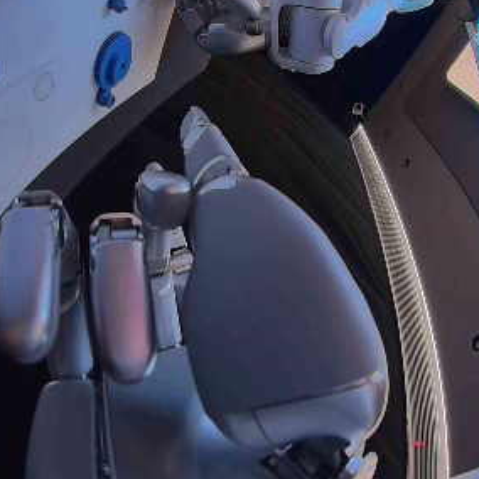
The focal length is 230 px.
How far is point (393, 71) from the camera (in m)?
2.493
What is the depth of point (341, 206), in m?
1.698
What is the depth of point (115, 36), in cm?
21.9
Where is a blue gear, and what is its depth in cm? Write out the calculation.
Pixel: (115, 61)
Opposite edges: (99, 103), (123, 32)
Size in the image = √((123 - 99)² + (103 - 32)²) = 75 px
True size ≈ 7.7 cm
Depth = focal length × true size / size in the image = 230 × 7.7 / 75 = 23.6 cm
